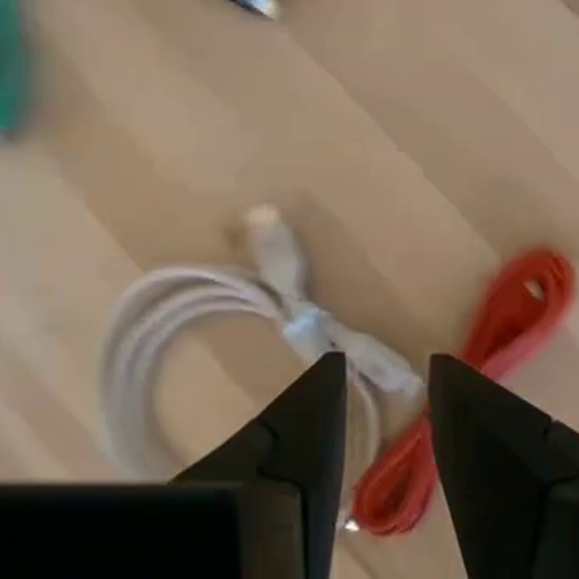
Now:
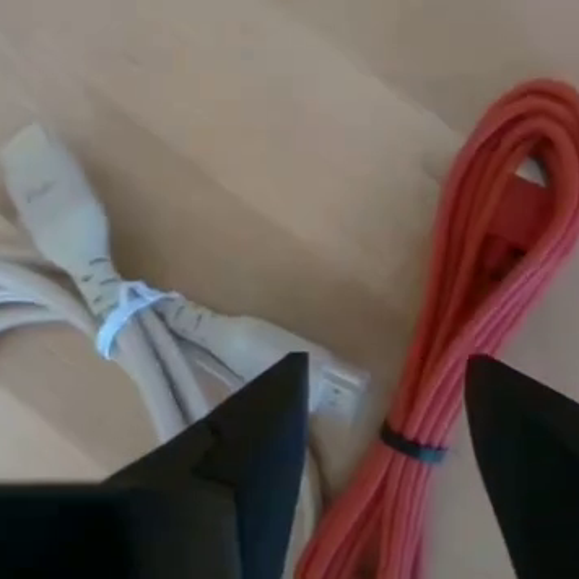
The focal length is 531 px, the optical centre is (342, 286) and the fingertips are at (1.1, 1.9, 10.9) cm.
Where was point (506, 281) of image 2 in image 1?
[511, 344]
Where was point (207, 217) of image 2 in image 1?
[353, 273]
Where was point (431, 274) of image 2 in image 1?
[471, 331]
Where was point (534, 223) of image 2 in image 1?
[531, 317]
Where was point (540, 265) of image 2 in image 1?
[529, 339]
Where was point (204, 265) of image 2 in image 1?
[344, 299]
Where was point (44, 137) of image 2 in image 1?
[277, 216]
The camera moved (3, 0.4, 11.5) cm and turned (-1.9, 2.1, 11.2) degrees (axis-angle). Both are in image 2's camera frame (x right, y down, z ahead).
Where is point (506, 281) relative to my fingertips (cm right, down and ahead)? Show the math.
In image 1: (511, 344)
Lens distortion: small, but the point shifts too little to triangulate reliably
Depth by eye: about 11.8 cm
Right of the camera = (x - centre x) * depth / focal length = (506 - 342) * 11.8 / 531 = 3.6 cm
Down from the camera = (y - centre y) * depth / focal length = (281 - 286) * 11.8 / 531 = -0.1 cm
From the fingertips = (right, down, depth) - fingertips = (3.6, -0.1, 11.8) - (1.1, 1.9, 10.9) = (2.5, -2.0, 0.9) cm
Would the fingertips close on that exact spot? no
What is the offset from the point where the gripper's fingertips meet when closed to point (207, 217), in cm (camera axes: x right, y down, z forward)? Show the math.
In image 1: (353, 273)
Lens distortion: small
Corrected for the turn = (353, 273) rotated by (1.9, -2.1, -11.2) degrees = (329, 255)
Disparity in x = 329 - 207 = 122 px
Pixels from centre = 329 - 342 = -13 px
Depth = (focal length * move right - pixels from centre * move ahead) / disparity = (531 * 3 - (-13) * 11.5) / 122 = (1593 - (-149.5)) / 122 = 1742.5 / 122 = 14.3 cm
Right of the camera = (x - centre x) * depth / focal length = (207 - 342) * 14.3 / 531 = -3.6 cm
Down from the camera = (y - centre y) * depth / focal length = (217 - 286) * 14.3 / 531 = -1.9 cm
From the fingertips = (right, down, depth) - fingertips = (-3.6, -1.9, 14.3) - (1.1, 1.9, 10.9) = (-4.7, -3.8, 3.4) cm
Would the fingertips close on that exact spot? no
